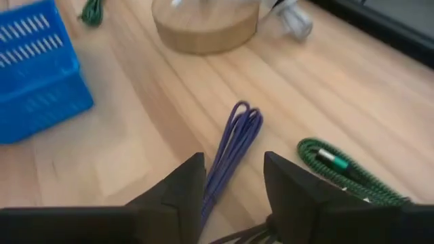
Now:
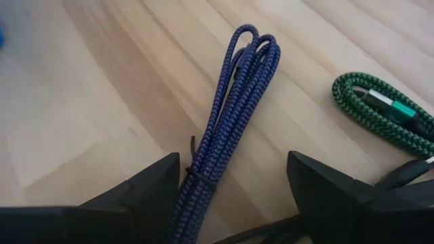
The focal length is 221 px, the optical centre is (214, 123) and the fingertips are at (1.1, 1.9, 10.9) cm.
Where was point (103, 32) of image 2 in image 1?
[154, 99]
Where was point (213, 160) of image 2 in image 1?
[218, 181]
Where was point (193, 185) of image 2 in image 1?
[204, 196]
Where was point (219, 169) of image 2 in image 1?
[222, 185]
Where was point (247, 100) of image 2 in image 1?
[242, 144]
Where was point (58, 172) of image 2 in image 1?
[126, 188]
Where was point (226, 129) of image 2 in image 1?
[227, 160]
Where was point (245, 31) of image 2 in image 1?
[242, 103]
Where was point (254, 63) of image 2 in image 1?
[246, 124]
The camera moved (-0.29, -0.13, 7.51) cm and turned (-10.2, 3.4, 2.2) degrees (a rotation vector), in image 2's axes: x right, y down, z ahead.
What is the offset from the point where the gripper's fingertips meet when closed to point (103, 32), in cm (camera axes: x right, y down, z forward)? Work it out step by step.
Same point in image 1: (154, 99)
Lens distortion: small
With the camera's turn undone = (154, 99) rotated by (10.2, -3.4, -2.2) degrees = (135, 60)
Disparity in x = 135 − 103 = 32 px
Pixels from centre = 135 − 214 = -79 px
Depth = (focal length × move right − pixels from centre × move ahead) / disparity = (221 × (-0.29) − (-79) × 7.51) / 32 = (-64.09 − (-593.29)) / 32 = 529.2 / 32 = 16.5 cm
Right of the camera ≈ -8.4 cm
Down from the camera ≈ -6.9 cm
From the fingertips = (right, down, depth) − fingertips = (-8.4, -6.9, 16.5) − (1.1, 1.9, 10.9) = (-9.5, -8.8, 5.6) cm
Between the fingers? no
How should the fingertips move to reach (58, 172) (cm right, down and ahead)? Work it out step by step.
Same point in image 1: (126, 188)
Lens distortion: small
With the camera's turn undone = (126, 188) rotated by (10.2, -3.4, -2.2) degrees = (116, 152)
Disparity in x = 116 − 58 = 58 px
Pixels from centre = 116 − 214 = -98 px
Depth = (focal length × move right − pixels from centre × move ahead) / disparity = (221 × (-0.29) − (-98) × 7.51) / 58 = (-64.09 − (-735.98)) / 58 = 671.89 / 58 = 11.6 cm
Right of the camera = (x − centre x) × depth / focal length = (58 − 214) × 11.6 / 221 = -8.2 cm
Down from the camera = (y − centre y) × depth / focal length = (172 − 123) × 11.6 / 221 = 2.6 cm
From the fingertips = (right, down, depth) − fingertips = (-8.2, 2.6, 11.6) − (1.1, 1.9, 10.9) = (-9.3, 0.7, 0.7) cm
Between the fingers? no
